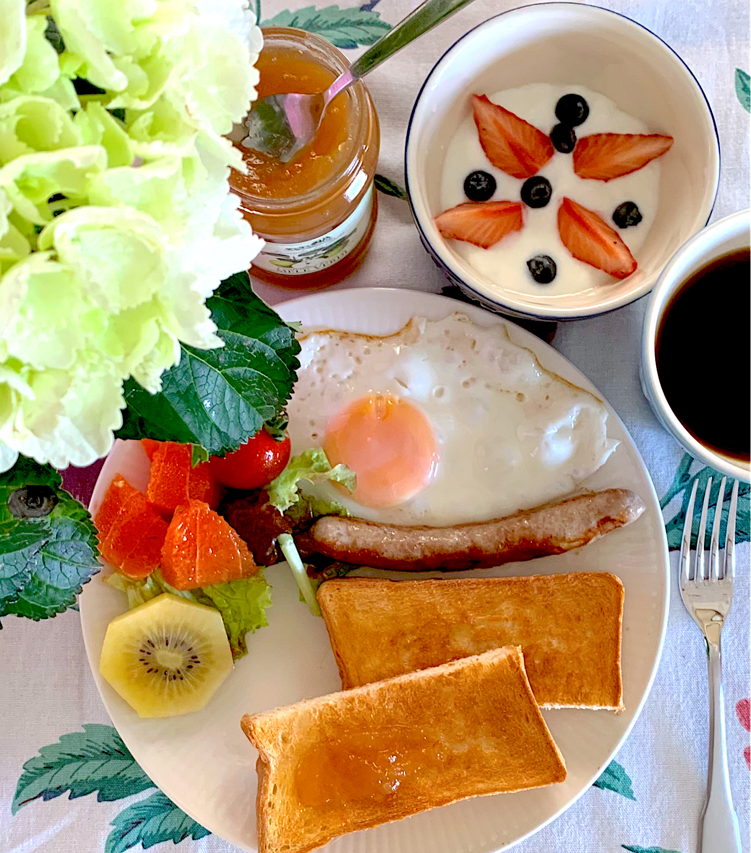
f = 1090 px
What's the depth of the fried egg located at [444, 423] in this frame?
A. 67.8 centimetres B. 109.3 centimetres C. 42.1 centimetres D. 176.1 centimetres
C
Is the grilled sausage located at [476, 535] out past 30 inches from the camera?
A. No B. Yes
A
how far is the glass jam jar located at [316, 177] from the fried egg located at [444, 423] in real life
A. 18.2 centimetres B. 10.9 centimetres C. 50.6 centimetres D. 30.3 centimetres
B
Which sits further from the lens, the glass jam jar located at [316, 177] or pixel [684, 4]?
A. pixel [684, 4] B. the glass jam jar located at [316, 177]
A
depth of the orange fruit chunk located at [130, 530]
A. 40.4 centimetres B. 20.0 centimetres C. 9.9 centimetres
A
